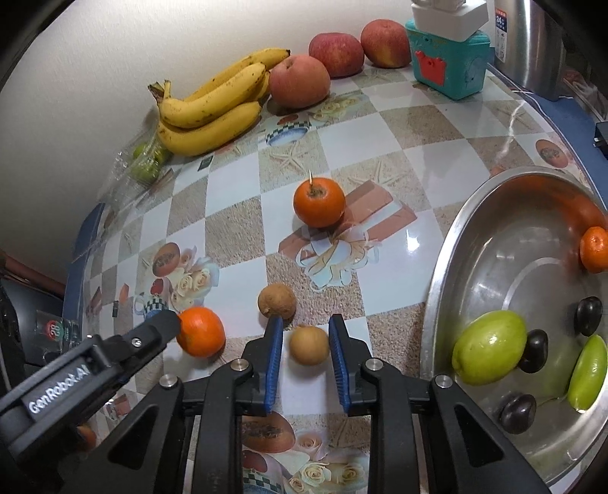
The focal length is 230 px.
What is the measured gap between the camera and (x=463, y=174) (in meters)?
0.142

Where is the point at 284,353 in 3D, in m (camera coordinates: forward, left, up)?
(0.152, 0.012, -0.064)

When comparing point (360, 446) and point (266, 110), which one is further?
point (266, 110)

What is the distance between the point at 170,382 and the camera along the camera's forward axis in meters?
0.063

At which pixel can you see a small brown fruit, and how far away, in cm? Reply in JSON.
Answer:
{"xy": [309, 345], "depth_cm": 12.8}

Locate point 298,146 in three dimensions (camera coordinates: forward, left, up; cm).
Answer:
(20.8, 0.4, 11.2)

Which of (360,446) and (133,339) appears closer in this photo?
(133,339)

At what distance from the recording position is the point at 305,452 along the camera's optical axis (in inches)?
4.78

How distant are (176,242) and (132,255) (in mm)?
105

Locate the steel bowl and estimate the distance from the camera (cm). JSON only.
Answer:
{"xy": [444, 266], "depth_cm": 10.4}

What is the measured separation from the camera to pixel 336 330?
4.14 inches

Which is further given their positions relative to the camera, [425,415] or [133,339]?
[133,339]

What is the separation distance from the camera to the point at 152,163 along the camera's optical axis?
28.2 cm

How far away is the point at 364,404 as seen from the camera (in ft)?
0.211

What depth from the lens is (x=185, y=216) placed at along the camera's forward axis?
23.6 cm

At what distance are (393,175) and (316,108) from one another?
5.28 inches

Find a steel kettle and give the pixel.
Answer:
(532, 41)

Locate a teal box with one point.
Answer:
(447, 61)

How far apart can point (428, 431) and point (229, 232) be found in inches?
7.99

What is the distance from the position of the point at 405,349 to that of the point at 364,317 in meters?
0.034

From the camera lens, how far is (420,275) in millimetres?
136
